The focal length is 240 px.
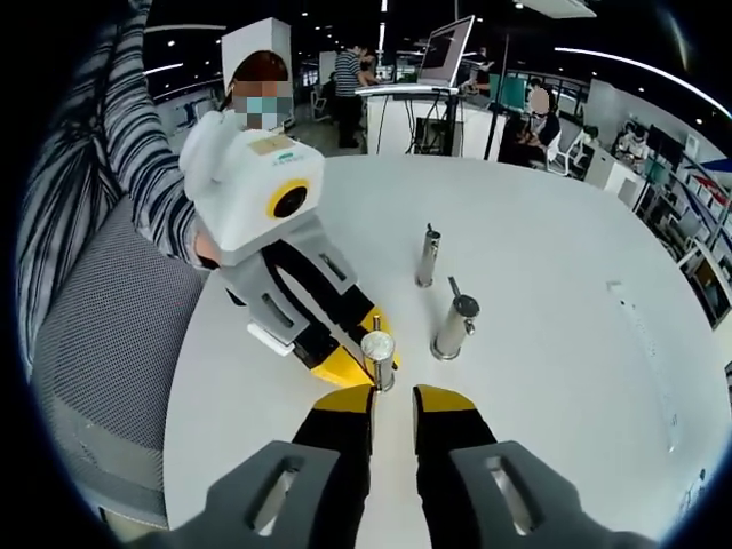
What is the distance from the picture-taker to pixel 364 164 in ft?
1.603

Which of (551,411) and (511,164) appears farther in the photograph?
(511,164)

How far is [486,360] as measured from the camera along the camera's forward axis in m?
0.195

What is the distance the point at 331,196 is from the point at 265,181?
1.013 feet

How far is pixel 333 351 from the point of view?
0.475 feet

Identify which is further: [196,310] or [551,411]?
[196,310]

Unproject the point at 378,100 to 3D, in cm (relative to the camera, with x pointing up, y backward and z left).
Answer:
(149.7, -160.6, 2.2)

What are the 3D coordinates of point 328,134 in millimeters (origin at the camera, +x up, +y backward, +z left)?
(2258, -3197, 798)

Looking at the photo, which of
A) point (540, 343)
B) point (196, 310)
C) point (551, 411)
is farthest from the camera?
point (196, 310)

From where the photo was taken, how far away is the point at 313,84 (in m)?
3.282

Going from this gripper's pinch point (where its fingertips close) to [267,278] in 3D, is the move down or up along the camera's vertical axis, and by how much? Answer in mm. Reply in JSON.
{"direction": "up", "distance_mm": 63}

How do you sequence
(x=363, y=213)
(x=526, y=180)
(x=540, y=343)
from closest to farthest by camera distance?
(x=540, y=343) → (x=363, y=213) → (x=526, y=180)

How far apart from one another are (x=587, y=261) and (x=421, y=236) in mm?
287

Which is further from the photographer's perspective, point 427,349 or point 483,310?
point 483,310

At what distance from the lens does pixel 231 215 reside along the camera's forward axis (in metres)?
0.098

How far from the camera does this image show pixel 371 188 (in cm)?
40.7

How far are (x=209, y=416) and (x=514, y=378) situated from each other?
0.898 feet

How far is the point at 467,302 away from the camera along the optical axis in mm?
157

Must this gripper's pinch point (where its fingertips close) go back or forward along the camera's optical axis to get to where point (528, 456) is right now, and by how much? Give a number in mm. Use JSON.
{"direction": "back", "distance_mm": 82}

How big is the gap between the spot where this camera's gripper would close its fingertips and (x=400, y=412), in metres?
0.059

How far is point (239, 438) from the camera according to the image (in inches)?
5.59

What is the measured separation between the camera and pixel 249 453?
13.5cm

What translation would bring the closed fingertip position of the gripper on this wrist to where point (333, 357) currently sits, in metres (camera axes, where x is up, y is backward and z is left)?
(0.015, -0.018, 0.033)

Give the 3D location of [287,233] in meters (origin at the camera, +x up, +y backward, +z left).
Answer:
(0.032, -0.156, 0.064)

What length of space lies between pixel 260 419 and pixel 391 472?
0.364 feet

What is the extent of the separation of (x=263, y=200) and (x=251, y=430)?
0.568 feet

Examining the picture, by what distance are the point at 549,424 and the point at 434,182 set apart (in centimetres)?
42.5
